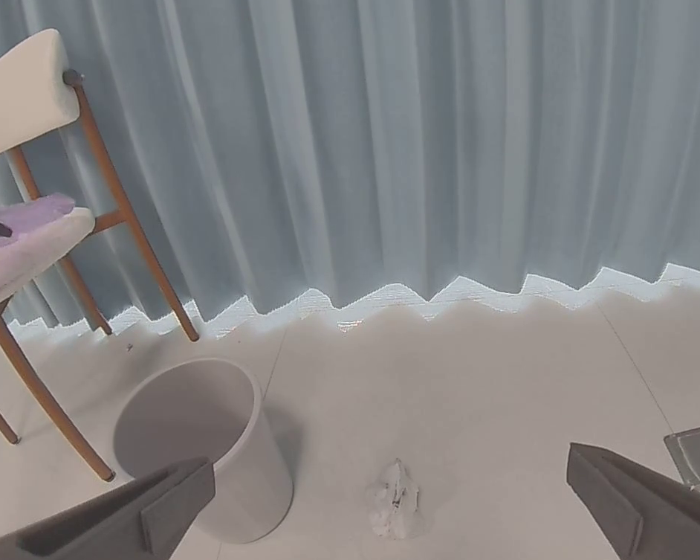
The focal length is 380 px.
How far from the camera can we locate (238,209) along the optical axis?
86.7 centimetres

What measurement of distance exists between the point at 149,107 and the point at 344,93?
1.376 feet

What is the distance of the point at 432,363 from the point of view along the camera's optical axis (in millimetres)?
774

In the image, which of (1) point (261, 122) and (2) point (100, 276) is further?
(2) point (100, 276)

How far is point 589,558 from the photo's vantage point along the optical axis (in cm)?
41.2

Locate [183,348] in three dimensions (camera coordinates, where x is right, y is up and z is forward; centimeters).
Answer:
(-41.4, -16.8, 92.0)

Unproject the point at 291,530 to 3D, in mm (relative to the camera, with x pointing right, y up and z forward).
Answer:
(-96, -380, 530)

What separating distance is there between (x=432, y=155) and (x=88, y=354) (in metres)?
0.998

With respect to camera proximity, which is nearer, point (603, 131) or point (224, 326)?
point (603, 131)

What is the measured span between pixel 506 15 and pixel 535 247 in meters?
0.531

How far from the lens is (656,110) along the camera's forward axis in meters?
0.637

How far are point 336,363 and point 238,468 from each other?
375 mm

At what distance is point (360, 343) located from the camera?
850mm

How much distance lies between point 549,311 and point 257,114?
2.609ft

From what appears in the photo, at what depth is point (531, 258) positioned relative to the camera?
0.896m

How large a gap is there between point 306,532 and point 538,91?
88.8cm

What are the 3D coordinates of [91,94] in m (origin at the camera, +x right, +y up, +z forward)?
(-0.543, 0.376, 0.678)

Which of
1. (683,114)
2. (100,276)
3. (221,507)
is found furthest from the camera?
(100,276)

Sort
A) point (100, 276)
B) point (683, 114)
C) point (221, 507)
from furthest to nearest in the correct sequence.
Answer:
1. point (100, 276)
2. point (683, 114)
3. point (221, 507)

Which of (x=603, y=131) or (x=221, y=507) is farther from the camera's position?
(x=603, y=131)

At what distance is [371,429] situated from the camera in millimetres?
666

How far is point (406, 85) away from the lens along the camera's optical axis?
2.294 ft

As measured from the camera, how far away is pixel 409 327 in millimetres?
876
